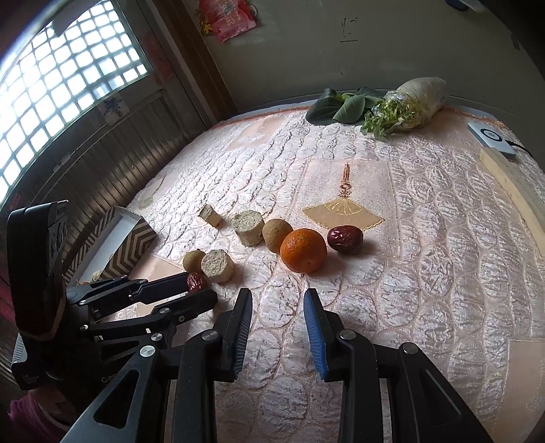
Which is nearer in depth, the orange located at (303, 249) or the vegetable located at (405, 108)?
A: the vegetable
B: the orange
B
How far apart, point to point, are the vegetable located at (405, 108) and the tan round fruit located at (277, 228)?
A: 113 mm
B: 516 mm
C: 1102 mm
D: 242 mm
D
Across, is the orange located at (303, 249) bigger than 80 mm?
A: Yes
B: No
B
